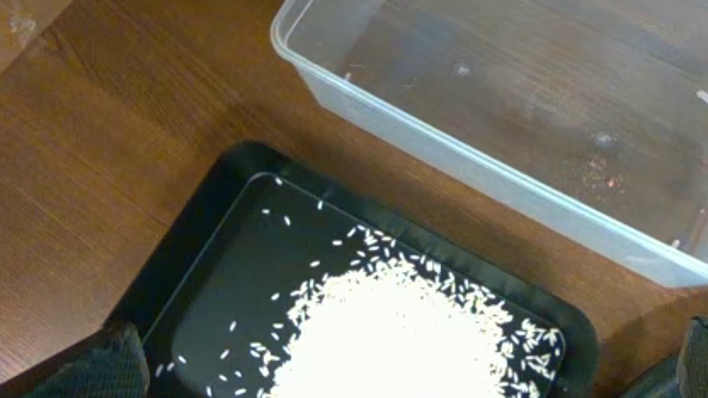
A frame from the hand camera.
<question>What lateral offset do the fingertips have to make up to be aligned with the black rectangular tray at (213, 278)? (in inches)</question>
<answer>5.5 left</answer>
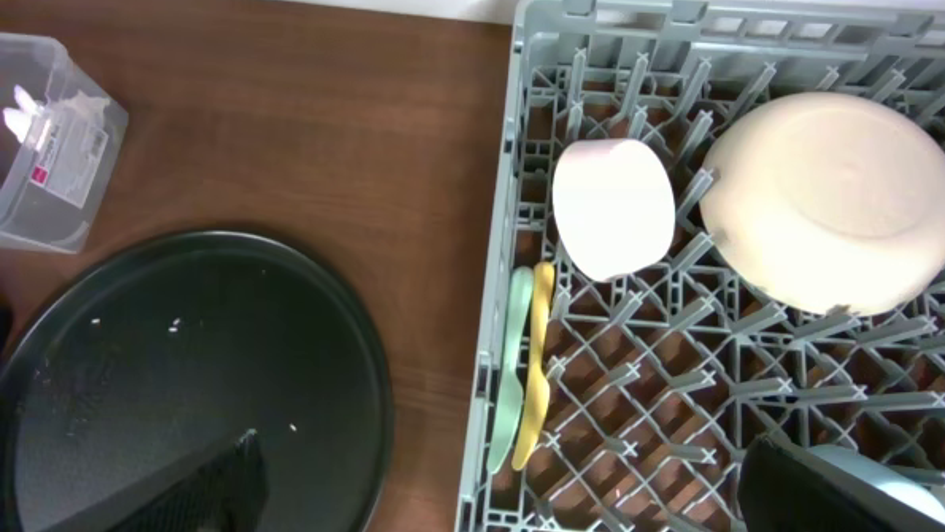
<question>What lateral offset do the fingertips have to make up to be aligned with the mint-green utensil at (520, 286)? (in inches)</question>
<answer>0.5 right</answer>
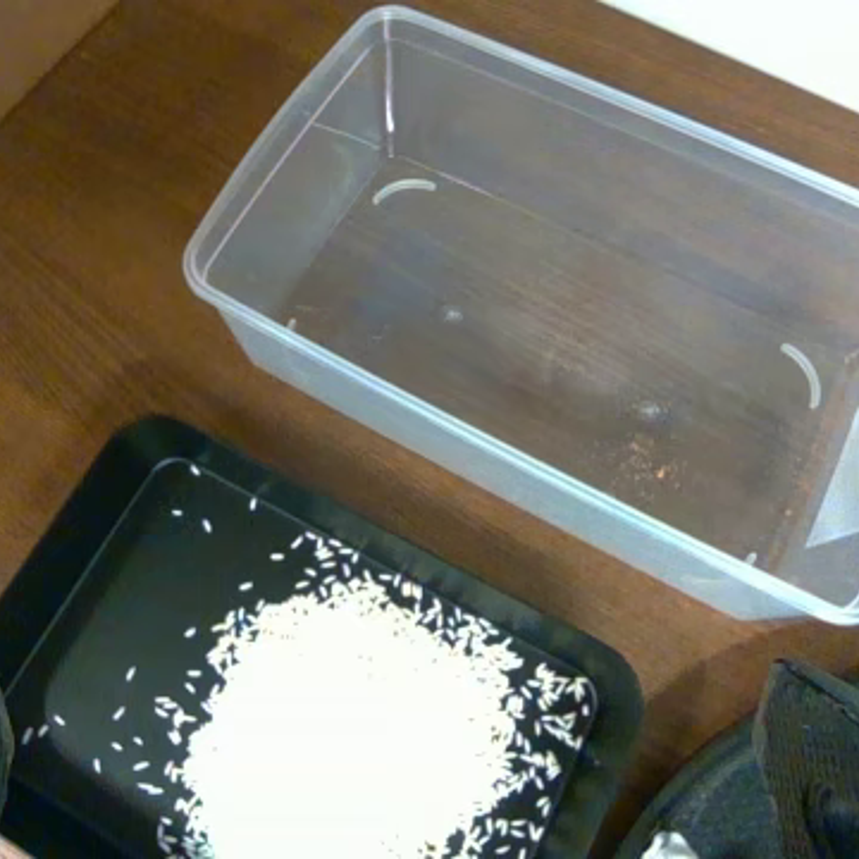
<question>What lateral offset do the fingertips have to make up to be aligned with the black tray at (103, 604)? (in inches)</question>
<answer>5.5 left</answer>
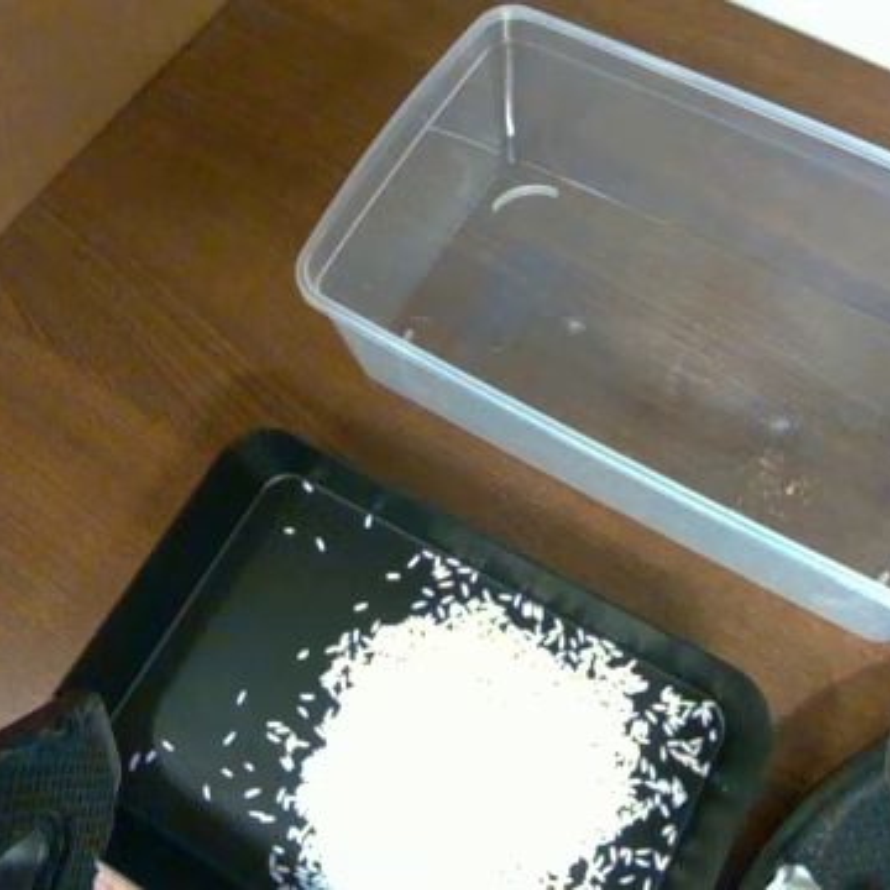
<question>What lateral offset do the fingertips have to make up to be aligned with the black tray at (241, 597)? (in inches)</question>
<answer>5.1 left</answer>
